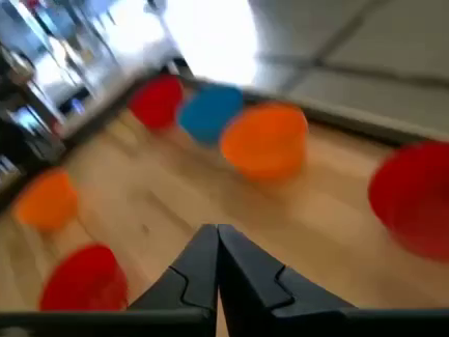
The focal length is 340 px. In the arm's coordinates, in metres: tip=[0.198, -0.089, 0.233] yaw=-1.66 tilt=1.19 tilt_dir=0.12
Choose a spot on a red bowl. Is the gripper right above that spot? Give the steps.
Red bowl: pixel (447, 187)
Spot straight below the gripper: below the image
Gap right in the image: about 0.149 m
Gap up in the image: about 0.172 m
Image right, in the arm's axes = (cos(yaw), sin(yaw)) = (cos(-1.66), sin(-1.66)) = (-0.089, -0.996)
Image up, in the arm's axes = (-sin(yaw), cos(yaw)) = (0.996, -0.089)
Move = gap right * image right + gap up * image up = 0.149 * (-0.089, -0.996) + 0.172 * (0.996, -0.089) = (0.158, -0.164) m
Target = tip + move = (0.198, -0.089) + (0.158, -0.164) = (0.356, -0.253) m
Length of the move = sqrt(0.158^2 + (-0.164)^2) = 0.228 m
Lined up (within 0.02 m)? 0.228 >= 0.02, so no
